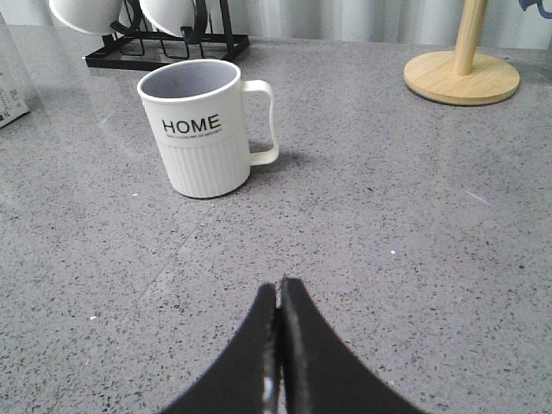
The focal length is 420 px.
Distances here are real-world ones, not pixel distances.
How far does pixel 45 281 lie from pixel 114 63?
1.457ft

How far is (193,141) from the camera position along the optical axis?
0.32m

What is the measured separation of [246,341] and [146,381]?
18.1 centimetres

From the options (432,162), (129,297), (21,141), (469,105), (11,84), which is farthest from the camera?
(11,84)

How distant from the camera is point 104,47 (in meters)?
0.68

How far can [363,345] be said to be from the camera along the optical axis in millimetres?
241

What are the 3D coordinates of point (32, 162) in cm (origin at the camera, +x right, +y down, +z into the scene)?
(-25.8, -3.7, 44.5)

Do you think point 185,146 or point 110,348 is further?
point 185,146

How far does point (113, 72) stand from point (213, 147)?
1.340 ft

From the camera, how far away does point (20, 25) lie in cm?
95.4

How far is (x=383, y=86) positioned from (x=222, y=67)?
0.771 ft

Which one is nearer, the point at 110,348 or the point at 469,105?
the point at 110,348

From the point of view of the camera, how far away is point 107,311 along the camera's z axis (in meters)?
0.28

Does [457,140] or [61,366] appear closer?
[61,366]

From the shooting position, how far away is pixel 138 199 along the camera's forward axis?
1.225 ft

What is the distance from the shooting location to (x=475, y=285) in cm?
26.7

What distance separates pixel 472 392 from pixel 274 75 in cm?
45.3

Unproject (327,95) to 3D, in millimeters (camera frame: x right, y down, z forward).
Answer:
(57, -122, 504)

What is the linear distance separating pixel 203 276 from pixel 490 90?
0.35 meters

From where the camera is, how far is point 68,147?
1.528 feet

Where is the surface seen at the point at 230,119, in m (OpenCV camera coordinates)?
(-0.037, -0.060, 0.321)

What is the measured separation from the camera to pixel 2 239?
34.7 cm

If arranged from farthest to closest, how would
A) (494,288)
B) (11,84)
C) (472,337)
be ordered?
(11,84), (494,288), (472,337)
